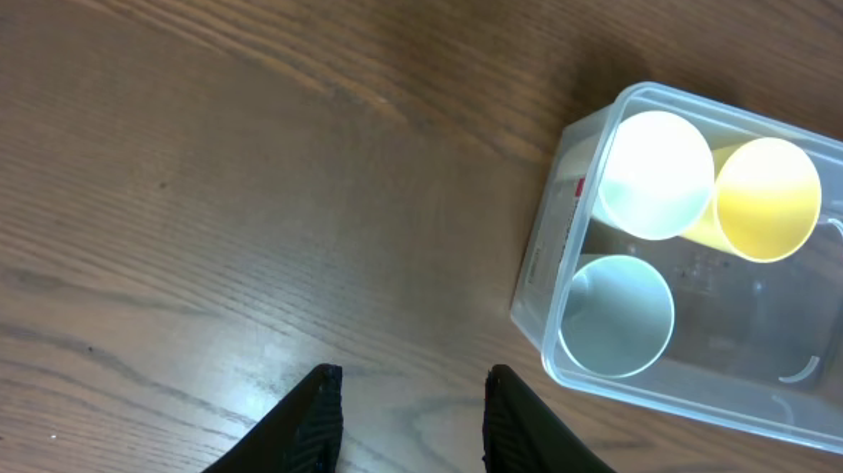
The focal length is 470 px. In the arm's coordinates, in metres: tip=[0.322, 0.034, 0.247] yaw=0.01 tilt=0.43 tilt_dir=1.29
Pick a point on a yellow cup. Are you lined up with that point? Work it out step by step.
Yellow cup: at (756, 223)
Going straight down, the gripper lands at: (358, 254)
Offset right in the image ≈ 0.249 m
Offset up in the image ≈ 0.030 m
Image right, in the arm's axes = (cos(yaw), sin(yaw)) = (cos(0.01), sin(0.01)) = (1.000, 0.010)
Image up, in the arm's axes = (-sin(yaw), cos(yaw)) = (-0.010, 1.000)
Move = offset right · image right + offset up · image up = 0.249 · (1.000, 0.010) + 0.030 · (-0.010, 1.000) = (0.249, 0.032) m
New position = tip + move = (0.322, 0.034) + (0.249, 0.032) = (0.571, 0.066) m
Distance to move = √(0.249² + 0.032²) = 0.251 m
Lined up (within 0.02 m)? 0.251 ≥ 0.02, so no
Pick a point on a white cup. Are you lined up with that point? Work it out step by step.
White cup: at (620, 309)
Going straight down, the gripper lands at: (358, 254)
Offset right in the image ≈ 0.181 m
Offset up in the image ≈ -0.033 m
Image right, in the arm's axes = (cos(yaw), sin(yaw)) = (cos(0.01), sin(0.01)) = (1.000, 0.010)
Image up, in the arm's axes = (-sin(yaw), cos(yaw)) = (-0.010, 1.000)
Move = offset right · image right + offset up · image up = 0.181 · (1.000, 0.010) + (-0.033) · (-0.010, 1.000) = (0.181, -0.031) m
New position = tip + move = (0.322, 0.034) + (0.181, -0.031) = (0.503, 0.003) m
Distance to move = √(0.181² + (-0.031)²) = 0.184 m
Lined up (within 0.02 m)? 0.184 ≥ 0.02, so no
